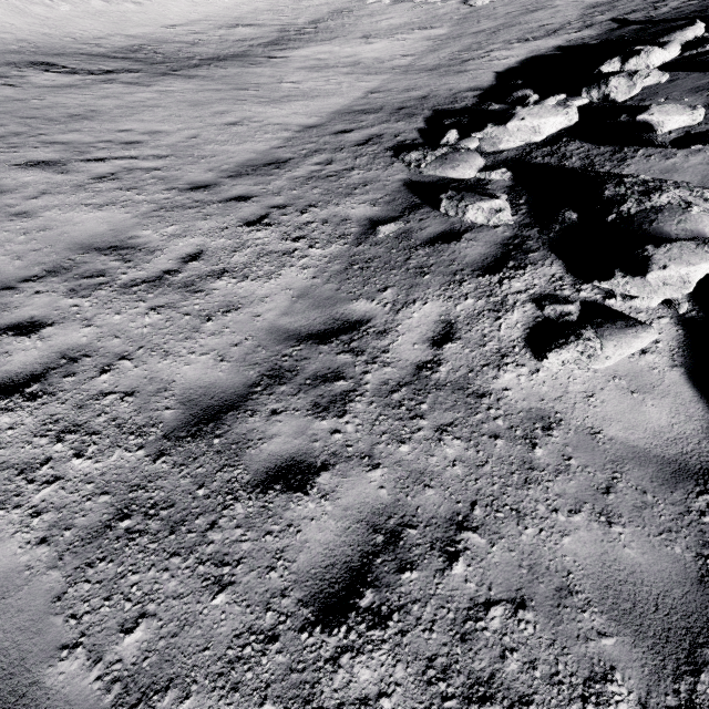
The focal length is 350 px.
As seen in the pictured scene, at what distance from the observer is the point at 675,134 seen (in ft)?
20.3

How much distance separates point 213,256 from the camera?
568cm

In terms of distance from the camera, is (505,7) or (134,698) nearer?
(134,698)

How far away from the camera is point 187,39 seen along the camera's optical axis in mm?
18109

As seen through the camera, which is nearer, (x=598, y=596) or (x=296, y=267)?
(x=598, y=596)

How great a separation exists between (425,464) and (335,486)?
85cm

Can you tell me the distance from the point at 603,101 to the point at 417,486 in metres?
9.51

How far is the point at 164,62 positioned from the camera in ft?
49.7

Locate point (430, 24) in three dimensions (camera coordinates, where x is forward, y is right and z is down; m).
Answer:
(16.72, 3.58, -15.54)

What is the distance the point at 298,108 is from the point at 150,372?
1039 centimetres

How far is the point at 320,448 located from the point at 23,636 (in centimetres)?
245

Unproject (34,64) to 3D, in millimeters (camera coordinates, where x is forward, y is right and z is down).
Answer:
(13750, -12396, -11236)

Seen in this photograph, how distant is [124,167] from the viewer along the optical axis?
796cm

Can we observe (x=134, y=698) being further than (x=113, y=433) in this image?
No

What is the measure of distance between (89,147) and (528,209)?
10.1m

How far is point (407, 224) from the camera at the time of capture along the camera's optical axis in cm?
597

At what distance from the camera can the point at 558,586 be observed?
256cm

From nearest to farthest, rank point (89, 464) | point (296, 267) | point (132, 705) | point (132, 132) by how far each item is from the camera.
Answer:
point (132, 705)
point (89, 464)
point (296, 267)
point (132, 132)

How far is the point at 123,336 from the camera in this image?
14.8 feet

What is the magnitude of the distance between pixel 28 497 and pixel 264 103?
40.1 feet

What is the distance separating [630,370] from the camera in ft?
12.0

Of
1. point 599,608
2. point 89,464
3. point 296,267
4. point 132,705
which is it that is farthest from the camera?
point 296,267

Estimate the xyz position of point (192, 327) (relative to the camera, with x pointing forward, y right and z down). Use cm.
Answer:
(466, -214, -36)
